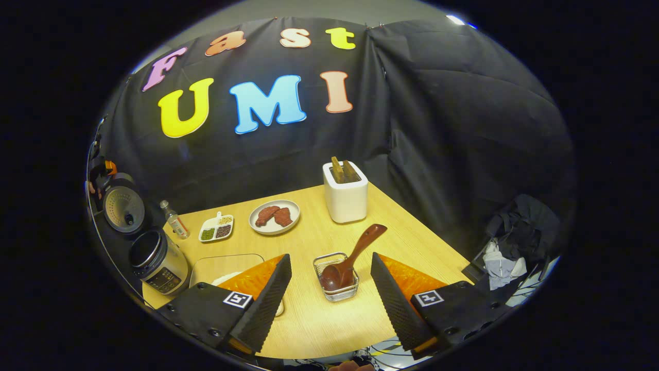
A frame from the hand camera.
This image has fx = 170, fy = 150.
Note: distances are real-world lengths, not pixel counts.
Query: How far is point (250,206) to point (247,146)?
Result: 33.2 cm
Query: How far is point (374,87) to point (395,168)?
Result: 59.3 cm
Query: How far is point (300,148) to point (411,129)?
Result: 63.6 cm
